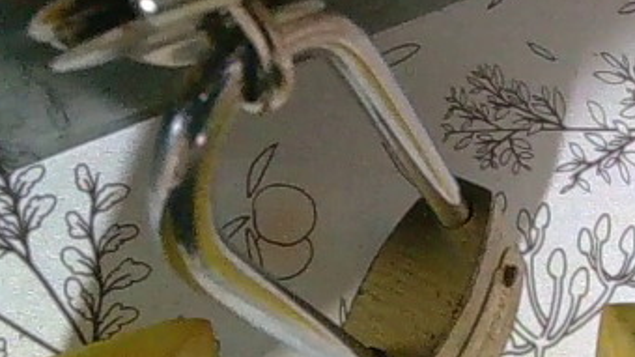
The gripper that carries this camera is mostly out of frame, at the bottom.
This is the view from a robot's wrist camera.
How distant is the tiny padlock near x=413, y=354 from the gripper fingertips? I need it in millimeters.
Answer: 8mm
